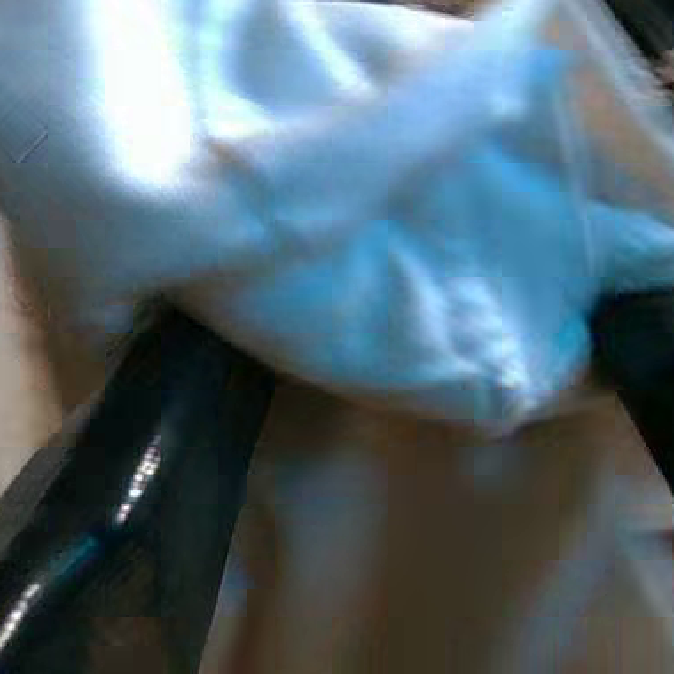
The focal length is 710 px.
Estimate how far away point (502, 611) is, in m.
0.101
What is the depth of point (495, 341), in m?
0.077
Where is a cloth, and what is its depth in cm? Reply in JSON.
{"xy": [398, 199], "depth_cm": 7.2}
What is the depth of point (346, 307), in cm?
7.1
